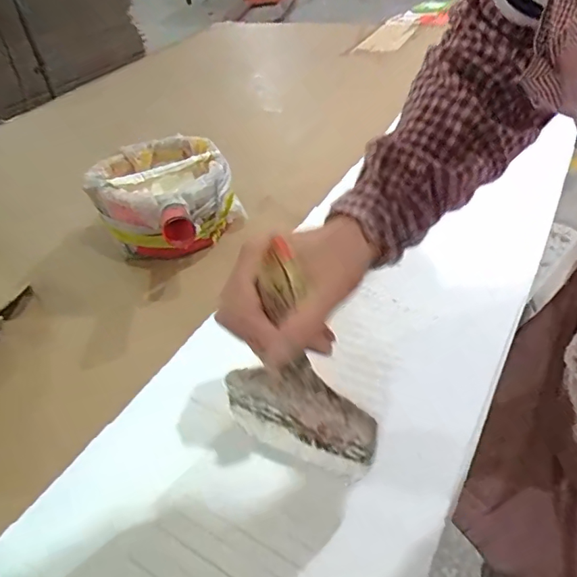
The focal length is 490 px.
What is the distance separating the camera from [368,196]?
326mm

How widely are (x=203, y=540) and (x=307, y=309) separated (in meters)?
0.203

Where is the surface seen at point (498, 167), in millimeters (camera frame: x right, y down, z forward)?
(159, -91, 372)

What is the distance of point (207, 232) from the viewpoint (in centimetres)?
69.9

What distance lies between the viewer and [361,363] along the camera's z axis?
48.1cm

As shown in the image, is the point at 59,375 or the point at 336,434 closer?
the point at 336,434

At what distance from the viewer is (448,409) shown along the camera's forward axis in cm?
43.5

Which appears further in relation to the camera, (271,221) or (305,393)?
(271,221)

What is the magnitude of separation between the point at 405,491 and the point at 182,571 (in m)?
0.172

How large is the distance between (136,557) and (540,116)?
1.518 feet

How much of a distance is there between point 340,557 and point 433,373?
0.638ft

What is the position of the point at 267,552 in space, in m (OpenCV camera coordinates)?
(-0.015, 0.190, 0.356)

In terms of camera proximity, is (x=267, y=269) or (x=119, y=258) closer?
(x=267, y=269)

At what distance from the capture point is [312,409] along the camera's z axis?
35.0 centimetres

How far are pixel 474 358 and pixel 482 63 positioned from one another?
0.267m

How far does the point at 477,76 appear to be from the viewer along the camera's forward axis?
1.185ft

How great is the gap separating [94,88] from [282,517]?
1.388 m

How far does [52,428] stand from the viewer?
612mm

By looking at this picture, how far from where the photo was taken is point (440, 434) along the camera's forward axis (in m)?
0.412

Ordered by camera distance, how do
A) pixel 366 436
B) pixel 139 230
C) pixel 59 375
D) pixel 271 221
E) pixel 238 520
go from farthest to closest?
pixel 271 221
pixel 139 230
pixel 59 375
pixel 238 520
pixel 366 436

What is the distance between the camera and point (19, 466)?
63.2cm

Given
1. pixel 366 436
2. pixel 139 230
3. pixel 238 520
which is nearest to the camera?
pixel 366 436

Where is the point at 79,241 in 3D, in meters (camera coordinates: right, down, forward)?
(-0.319, -0.072, 0.753)
